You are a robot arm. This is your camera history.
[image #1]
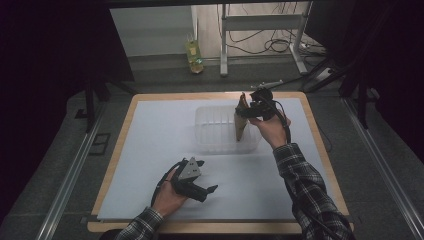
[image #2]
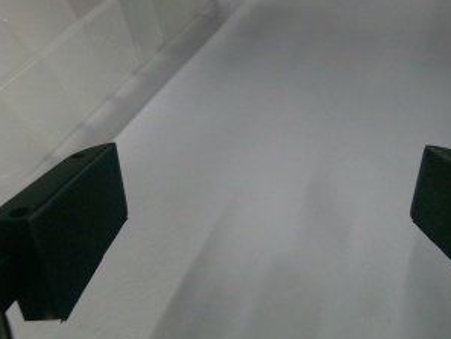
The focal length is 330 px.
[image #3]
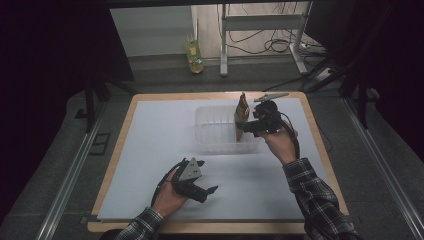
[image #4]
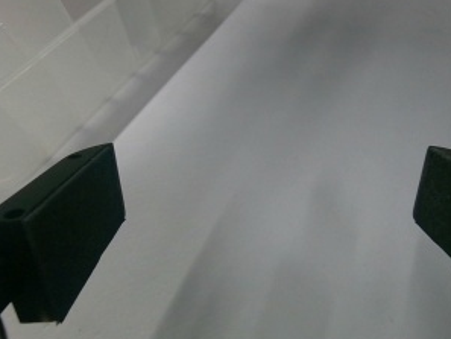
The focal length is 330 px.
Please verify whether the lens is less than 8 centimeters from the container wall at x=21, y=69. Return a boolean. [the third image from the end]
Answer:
false
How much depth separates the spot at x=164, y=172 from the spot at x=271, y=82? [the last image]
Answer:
3.0 centimeters behind.
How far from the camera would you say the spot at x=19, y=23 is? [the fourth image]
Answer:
19.2 centimeters.
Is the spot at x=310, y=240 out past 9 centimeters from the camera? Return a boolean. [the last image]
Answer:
true
